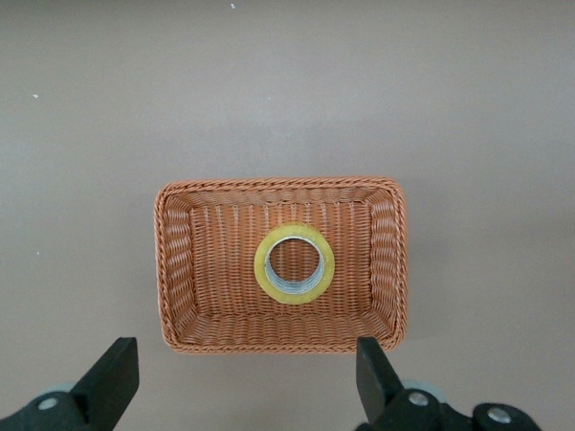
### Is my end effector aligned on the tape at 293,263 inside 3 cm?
No

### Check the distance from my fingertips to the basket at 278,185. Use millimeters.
Around 349 mm to the basket at 278,185.

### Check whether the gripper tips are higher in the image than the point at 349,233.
No.

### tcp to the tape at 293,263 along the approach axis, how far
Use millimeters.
Approx. 395 mm.

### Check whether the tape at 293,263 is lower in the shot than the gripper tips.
No.

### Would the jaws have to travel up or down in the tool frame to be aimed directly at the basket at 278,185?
Move the gripper up.

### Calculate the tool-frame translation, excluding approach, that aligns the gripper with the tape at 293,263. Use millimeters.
The gripper should go 42 mm right and 61 mm down.

